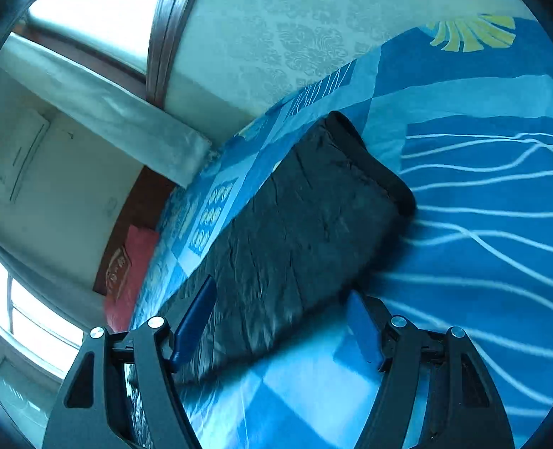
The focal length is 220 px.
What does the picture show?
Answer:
A gripper with two jaws is over a bed with a blue patterned sheet, where a dark folded piece of cloth lies near a red pillow.
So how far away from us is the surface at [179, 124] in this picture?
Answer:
~45.8 cm
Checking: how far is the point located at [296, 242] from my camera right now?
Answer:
~12.9 cm
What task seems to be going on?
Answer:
The gripper seems to be handling or folding a dark piece of cloth on a bed.
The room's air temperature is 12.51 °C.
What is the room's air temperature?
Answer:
The room's air temperature is 12.51 °C.
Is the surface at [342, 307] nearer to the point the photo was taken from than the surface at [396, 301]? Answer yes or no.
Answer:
no
